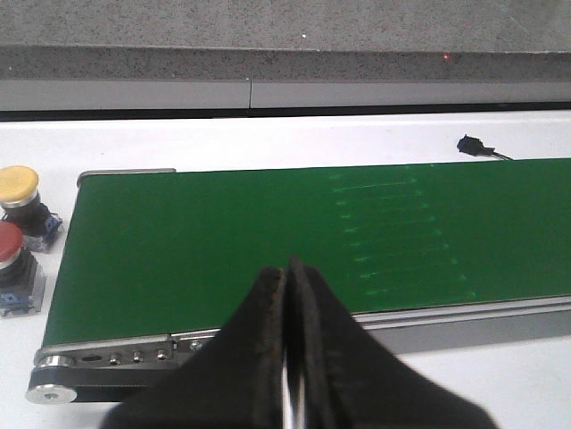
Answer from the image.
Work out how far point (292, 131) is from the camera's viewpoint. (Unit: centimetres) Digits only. 54.8
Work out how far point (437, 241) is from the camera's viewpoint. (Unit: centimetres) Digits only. 35.3
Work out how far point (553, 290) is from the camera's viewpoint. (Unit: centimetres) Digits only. 32.8
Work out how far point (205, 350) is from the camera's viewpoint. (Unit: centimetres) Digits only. 7.4
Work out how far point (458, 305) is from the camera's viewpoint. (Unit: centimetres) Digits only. 31.5
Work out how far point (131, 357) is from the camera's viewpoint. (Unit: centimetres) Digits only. 27.7
